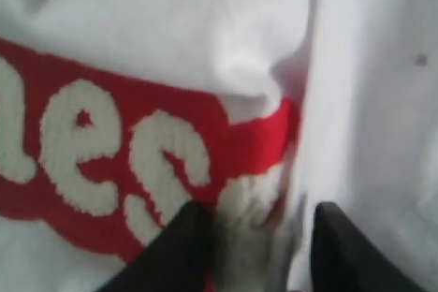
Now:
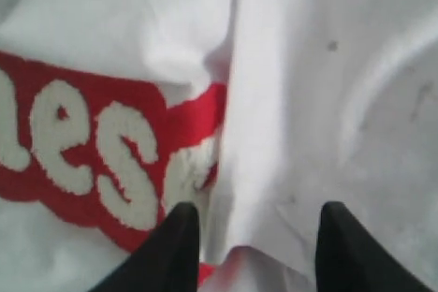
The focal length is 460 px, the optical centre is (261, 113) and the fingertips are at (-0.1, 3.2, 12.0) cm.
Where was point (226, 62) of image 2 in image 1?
[301, 72]
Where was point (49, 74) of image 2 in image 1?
[70, 72]
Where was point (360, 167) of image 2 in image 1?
out of view
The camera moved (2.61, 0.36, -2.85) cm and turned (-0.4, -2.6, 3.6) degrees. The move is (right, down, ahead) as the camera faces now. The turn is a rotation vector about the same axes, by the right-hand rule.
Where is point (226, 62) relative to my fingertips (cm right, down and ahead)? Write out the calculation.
Same point in image 1: (301, 72)
Lens distortion: small
Corrected for the turn = (301, 72) rotated by (0.4, 2.6, -3.6) degrees = (319, 65)
Shift in x = 319 − 226 = 93 px
Pixels from centre = 319 − 261 = 58 px
Depth = (focal length × move right − pixels from centre × move ahead) / shift = (460 × 2.61 − 58 × (-2.85)) / 93 = (1200.6 − (-165.3)) / 93 = 1365.9 / 93 = 14.7 cm
Right of the camera = (x − centre x) × depth / focal length = (226 − 261) × 14.7 / 460 = -1.1 cm
Down from the camera = (y − centre y) × depth / focal length = (62 − 113) × 14.7 / 460 = -1.6 cm
From the fingertips = (right, down, depth) − fingertips = (-1.1, -1.6, 14.7) − (-0.1, 3.2, 12.0) = (-1.0, -4.8, 2.7) cm
Would the fingertips close on that exact spot? no
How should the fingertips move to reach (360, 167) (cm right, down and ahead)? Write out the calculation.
Same point in image 1: out of view, so can't triangulate
Depth by eye ≈ 15.1 cm
Right of the camera = (x − centre x) × depth / focal length = (360 − 261) × 15.1 / 460 = 3.2 cm
Down from the camera = (y − centre y) × depth / focal length = (167 − 113) × 15.1 / 460 = 1.8 cm
From the fingertips = (right, down, depth) − fingertips = (3.2, 1.8, 15.1) − (-0.1, 3.2, 12.0) = (3.3, -1.4, 3.1) cm
Would the fingertips close on that exact spot? no
